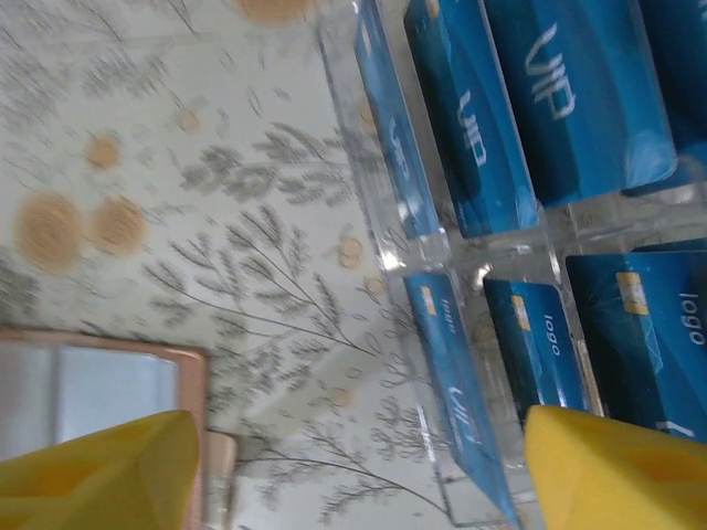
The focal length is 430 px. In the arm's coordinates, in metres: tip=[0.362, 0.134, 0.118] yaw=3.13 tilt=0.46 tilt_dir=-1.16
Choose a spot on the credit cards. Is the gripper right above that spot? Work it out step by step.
Credit cards: pixel (574, 99)
Where the gripper would land: (405, 339)
Gap right in the picture ≈ 0.049 m
Gap up in the picture ≈ 0.075 m
Picture right, in the arm's axes = (cos(yaw), sin(yaw)) = (cos(3.13), sin(3.13)) = (-1.000, 0.012)
Picture up, in the arm's axes = (-sin(yaw), cos(yaw)) = (-0.012, -1.000)
Move = gap right × picture right + gap up × picture up = 0.049 × (-1.000, 0.012) + 0.075 × (-0.012, -1.000) = (-0.050, -0.074) m
Goal = tip + move = (0.362, 0.134) + (-0.050, -0.074) = (0.312, 0.060) m
Length of the move = √((-0.050)² + (-0.074)²) = 0.089 m
Lined up (within 0.02 m)? 0.089 ≥ 0.02, so no
